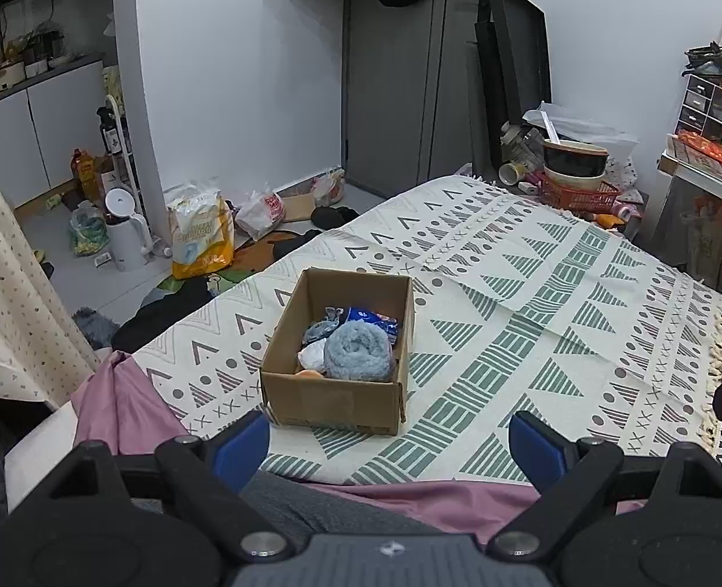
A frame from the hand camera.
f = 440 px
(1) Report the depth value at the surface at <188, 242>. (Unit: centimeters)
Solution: 139.2 centimeters
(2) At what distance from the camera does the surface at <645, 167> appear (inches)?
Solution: 42.5 inches
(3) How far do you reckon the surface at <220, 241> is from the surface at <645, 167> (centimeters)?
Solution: 142.8 centimeters
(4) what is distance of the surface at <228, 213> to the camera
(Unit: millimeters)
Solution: 1473 millimeters
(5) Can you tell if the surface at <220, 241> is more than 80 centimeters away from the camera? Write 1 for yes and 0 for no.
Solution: 1
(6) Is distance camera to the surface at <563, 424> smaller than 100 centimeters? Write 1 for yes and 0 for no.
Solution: 1
